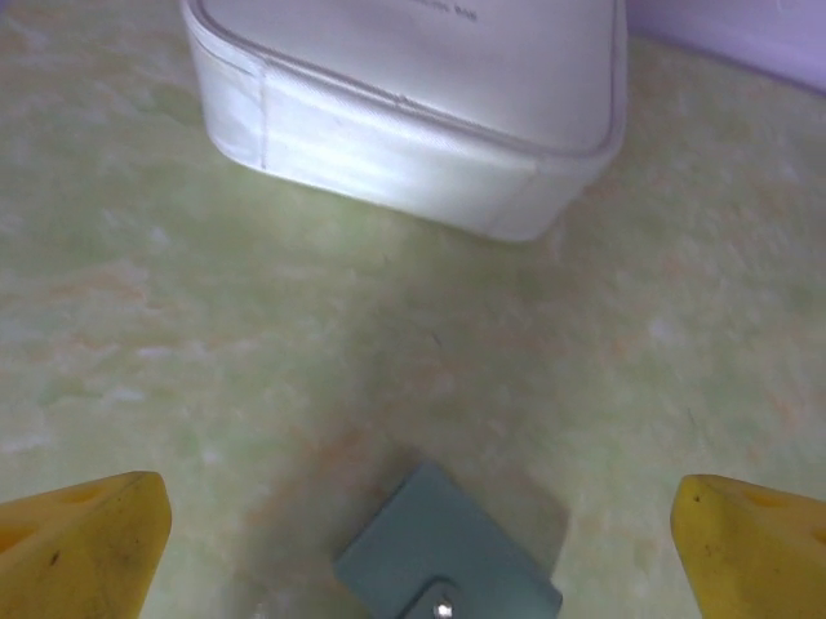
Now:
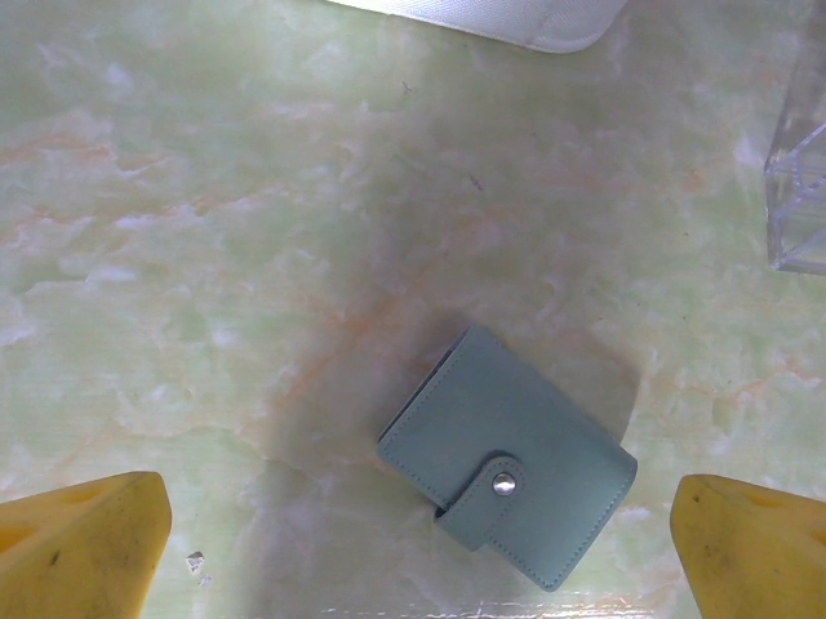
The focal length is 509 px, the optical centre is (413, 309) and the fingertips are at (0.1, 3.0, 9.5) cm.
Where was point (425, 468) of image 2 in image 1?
[374, 589]
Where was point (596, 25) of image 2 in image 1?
[540, 223]
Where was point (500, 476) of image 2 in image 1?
[439, 600]
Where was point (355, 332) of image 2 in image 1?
[325, 459]
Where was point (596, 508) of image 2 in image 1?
out of view
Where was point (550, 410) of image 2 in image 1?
[487, 542]
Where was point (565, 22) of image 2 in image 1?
[515, 219]
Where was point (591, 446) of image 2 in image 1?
[523, 579]
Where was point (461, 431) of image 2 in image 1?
[408, 556]
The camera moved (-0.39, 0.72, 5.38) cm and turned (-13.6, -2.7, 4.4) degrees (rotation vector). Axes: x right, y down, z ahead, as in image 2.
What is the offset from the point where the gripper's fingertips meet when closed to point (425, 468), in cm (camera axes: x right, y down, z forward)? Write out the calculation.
Match in image 1: (374, 589)
Lens distortion: small, but there's too little parallax to triangulate reliably
Estimated depth ≈ 22.0 cm
Right of the camera = (x − centre x) × depth ÷ focal length = (425 − 413) × 22.0 ÷ 509 = 0.5 cm
Down from the camera = (y − centre y) × depth ÷ focal length = (468 − 309) × 22.0 ÷ 509 = 6.9 cm
From the fingertips = (right, down, depth) − fingertips = (0.5, 6.9, 22.0) − (0.1, 3.0, 9.5) = (0.4, 3.9, 12.5) cm
Would the fingertips close on that exact spot? no
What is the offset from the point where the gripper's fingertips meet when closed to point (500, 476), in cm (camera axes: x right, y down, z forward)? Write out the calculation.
Match in image 1: (439, 600)
Lens distortion: small
With the camera's turn undone = (439, 600) rotated by (13.6, 2.7, -4.4) degrees = (475, 454)
Disparity in x = 475 − 500 = -25 px
Pixels from centre = 475 − 413 = 62 px
Depth = (focal length × move right − pixels from centre × move ahead) ÷ disparity = (509 × (-0.39) − 62 × 5.38) ÷ (-25) = (-198.51 − 333.56) ÷ (-25) = -532.07 ÷ (-25) = 21.3 cm
Right of the camera = (x − centre x) × depth ÷ focal length = (500 − 413) × 21.3 ÷ 509 = 3.6 cm
Down from the camera = (y − centre y) × depth ÷ focal length = (476 − 309) × 21.3 ÷ 509 = 7.0 cm
From the fingertips = (right, down, depth) − fingertips = (3.6, 7.0, 21.3) − (0.1, 3.0, 9.5) = (3.5, 4.0, 11.8) cm
Would the fingertips close on that exact spot? no
